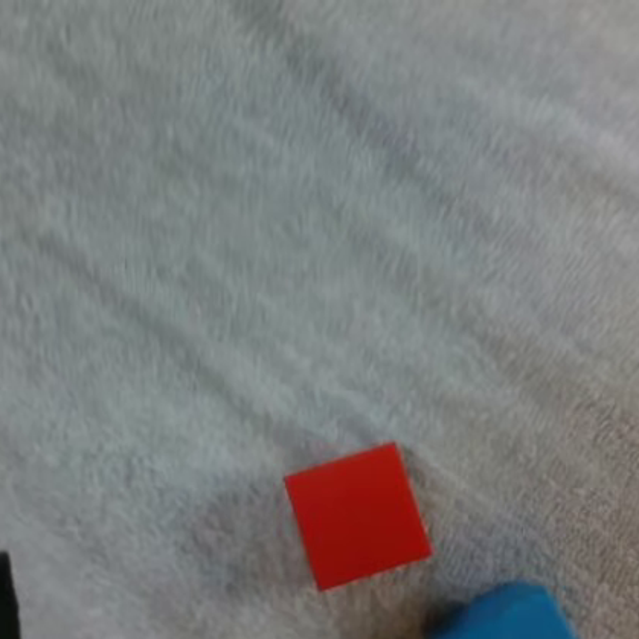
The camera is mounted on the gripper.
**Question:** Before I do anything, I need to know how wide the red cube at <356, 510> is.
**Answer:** Roughly 1.5in

